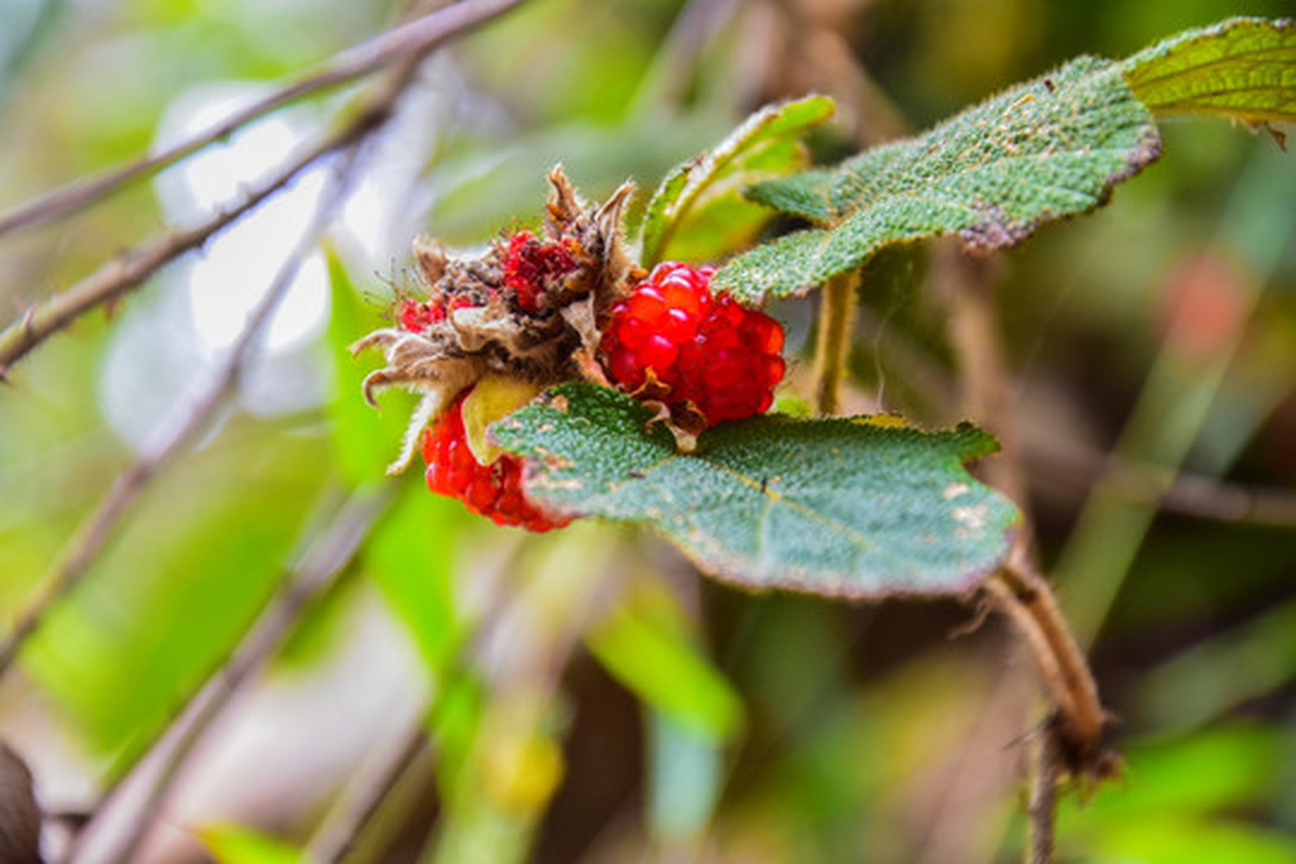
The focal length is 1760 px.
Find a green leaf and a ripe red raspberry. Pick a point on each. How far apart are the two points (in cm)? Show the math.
Green leaf: at (774, 495), depth ≈ 12.9 cm
Ripe red raspberry: at (694, 346), depth ≈ 14.3 cm
Gap in the image plane ≈ 1.3 cm
Depth gap = 14.3 − 12.9 = 1.4 cm
Total distance = √(gap in the image plane² + depth gap²) = √(1.3² + 1.4²) = 1.9 cm
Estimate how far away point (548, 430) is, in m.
0.133
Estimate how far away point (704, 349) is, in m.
0.144
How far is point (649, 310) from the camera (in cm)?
14.3
